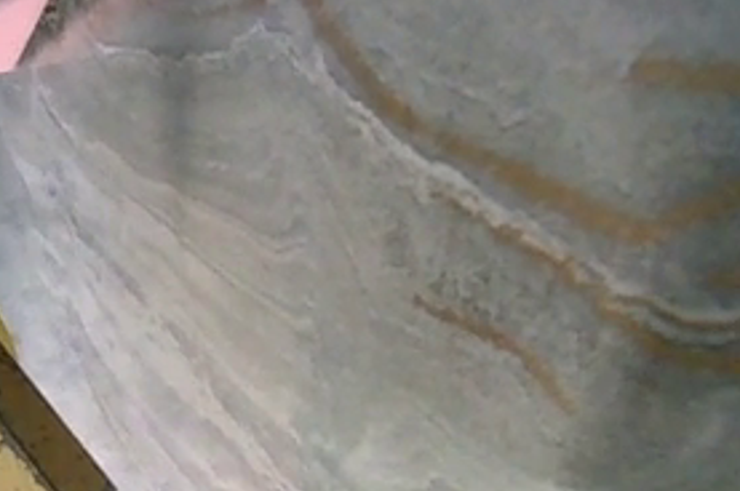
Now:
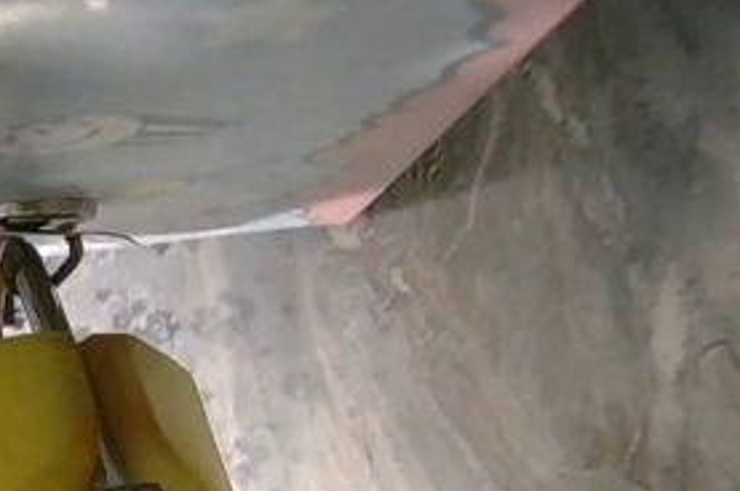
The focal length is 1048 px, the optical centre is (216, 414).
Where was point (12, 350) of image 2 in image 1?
moved
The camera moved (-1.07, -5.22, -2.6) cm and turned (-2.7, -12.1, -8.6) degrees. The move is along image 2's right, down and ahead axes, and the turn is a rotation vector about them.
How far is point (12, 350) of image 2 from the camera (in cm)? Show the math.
Same point in image 1: it moved, so can't triangulate
Depth by eye ~ 11.3 cm
